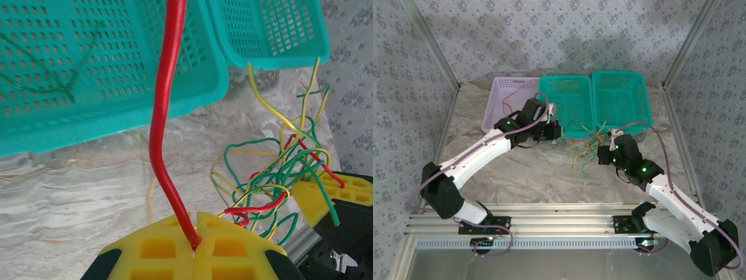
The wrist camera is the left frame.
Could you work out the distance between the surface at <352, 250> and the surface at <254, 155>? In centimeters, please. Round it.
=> 23cm
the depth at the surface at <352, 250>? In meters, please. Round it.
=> 0.19m
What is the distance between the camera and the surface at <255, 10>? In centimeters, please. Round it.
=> 46cm
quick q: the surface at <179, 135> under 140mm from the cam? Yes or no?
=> no
